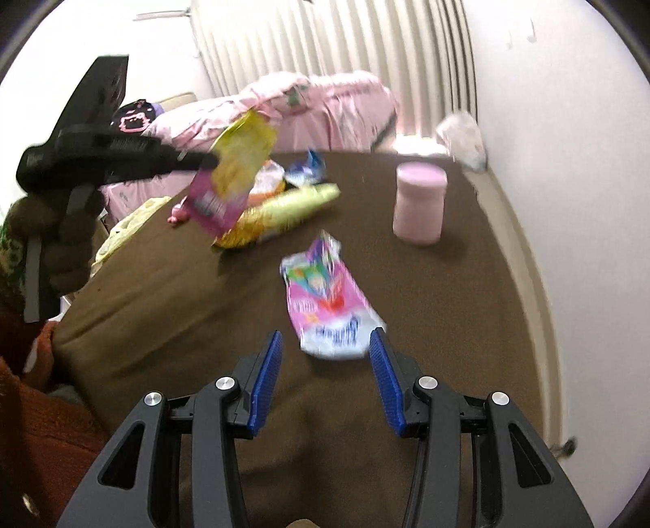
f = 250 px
what's the real distance the surface at <447, 437> to the surface at <180, 226>
Answer:
0.389 meters
what's the real distance the yellow-green packet at <284, 211> to the pink lidded jar at <419, 203>
Answer:
0.139 meters
what's the real distance the table at <447, 317> to the surface at <491, 260>
Answer:
0.091 meters
what's the real distance the surface at <405, 149> to the surface at <479, 225>
Answer:
1.981 meters
what's the real distance the surface at <283, 165> to the surface at <349, 333>
Answer:
0.407 meters
How far is the table at <447, 317> from me, looking through this camera?
Answer:
0.169 meters
